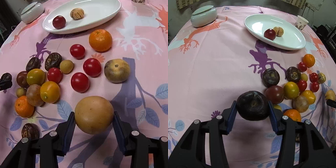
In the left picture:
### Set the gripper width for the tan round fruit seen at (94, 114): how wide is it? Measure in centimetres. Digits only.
4.1

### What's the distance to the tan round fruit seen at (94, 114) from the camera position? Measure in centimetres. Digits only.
9.4

